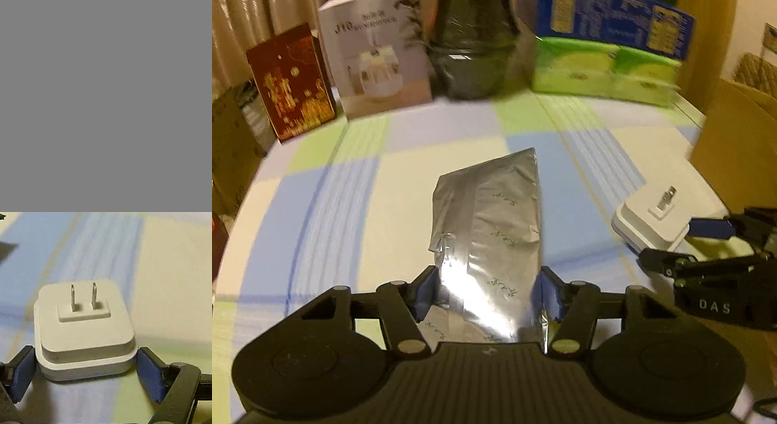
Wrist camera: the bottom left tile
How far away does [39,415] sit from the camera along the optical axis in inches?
5.71

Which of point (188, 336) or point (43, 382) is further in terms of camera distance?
point (188, 336)

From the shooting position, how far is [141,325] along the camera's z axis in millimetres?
190

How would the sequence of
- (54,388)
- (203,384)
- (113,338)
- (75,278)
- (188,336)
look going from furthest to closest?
1. (75,278)
2. (188,336)
3. (54,388)
4. (113,338)
5. (203,384)

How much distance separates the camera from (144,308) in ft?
0.658

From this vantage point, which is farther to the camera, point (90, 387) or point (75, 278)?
point (75, 278)

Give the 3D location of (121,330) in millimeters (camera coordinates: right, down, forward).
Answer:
(8, 7, 136)

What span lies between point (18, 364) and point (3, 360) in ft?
0.208

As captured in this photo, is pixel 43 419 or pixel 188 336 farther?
pixel 188 336

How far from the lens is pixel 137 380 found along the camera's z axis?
0.164m

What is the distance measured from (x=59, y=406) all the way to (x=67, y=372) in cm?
2.8

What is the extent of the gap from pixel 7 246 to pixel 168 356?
17.8 cm

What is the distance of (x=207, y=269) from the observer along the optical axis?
9.21 inches

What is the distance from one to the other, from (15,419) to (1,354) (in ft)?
0.376

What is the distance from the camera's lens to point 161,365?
111 mm

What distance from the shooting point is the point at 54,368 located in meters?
0.131

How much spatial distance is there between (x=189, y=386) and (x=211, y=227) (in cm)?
25.4

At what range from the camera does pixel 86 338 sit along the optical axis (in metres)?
0.132

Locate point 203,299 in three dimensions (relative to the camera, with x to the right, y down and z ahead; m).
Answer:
(0.082, -0.014, 0.210)

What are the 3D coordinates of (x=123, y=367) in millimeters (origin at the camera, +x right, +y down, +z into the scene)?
(10, 29, 151)

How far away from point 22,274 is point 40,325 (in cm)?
9.5

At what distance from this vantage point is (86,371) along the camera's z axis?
0.142 meters

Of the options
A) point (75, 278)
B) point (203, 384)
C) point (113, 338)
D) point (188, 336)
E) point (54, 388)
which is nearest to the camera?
point (203, 384)
